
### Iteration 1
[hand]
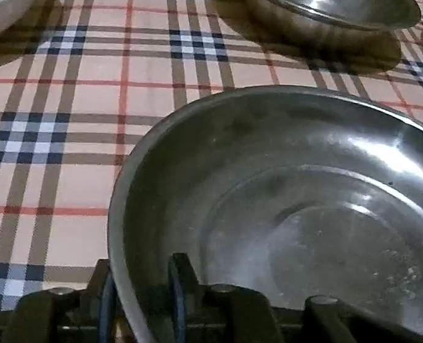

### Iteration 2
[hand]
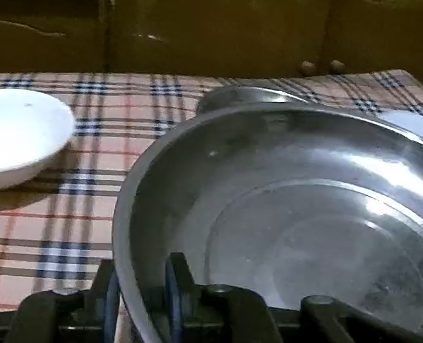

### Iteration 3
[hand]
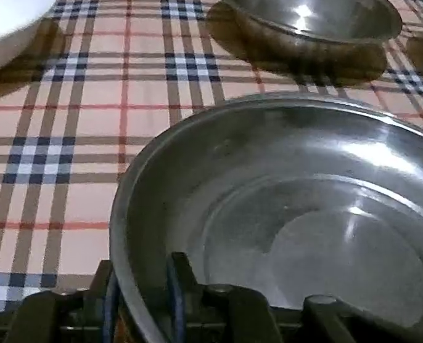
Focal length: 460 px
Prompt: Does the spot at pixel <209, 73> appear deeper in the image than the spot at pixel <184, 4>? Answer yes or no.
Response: No

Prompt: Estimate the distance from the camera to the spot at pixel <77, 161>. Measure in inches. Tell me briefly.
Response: Looks like 10.3in.

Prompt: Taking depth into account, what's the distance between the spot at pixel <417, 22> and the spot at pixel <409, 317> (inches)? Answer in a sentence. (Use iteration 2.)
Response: The distance is about 29.1in.

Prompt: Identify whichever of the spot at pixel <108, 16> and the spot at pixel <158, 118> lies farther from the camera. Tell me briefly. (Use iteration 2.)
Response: Farther: the spot at pixel <108, 16>

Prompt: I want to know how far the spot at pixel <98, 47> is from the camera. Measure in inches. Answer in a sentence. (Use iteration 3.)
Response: The camera is 13.8in from the spot at pixel <98, 47>.

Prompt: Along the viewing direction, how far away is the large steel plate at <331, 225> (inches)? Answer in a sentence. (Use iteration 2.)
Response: The camera is 8.8in from the large steel plate at <331, 225>.

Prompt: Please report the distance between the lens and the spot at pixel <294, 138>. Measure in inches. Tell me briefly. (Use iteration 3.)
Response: 9.7in or so.

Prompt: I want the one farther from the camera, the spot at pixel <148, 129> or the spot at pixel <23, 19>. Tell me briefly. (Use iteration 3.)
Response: Looks like the spot at pixel <23, 19>.

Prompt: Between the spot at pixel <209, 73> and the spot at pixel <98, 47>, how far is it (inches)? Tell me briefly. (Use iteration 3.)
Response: Around 3.6in, point to point.

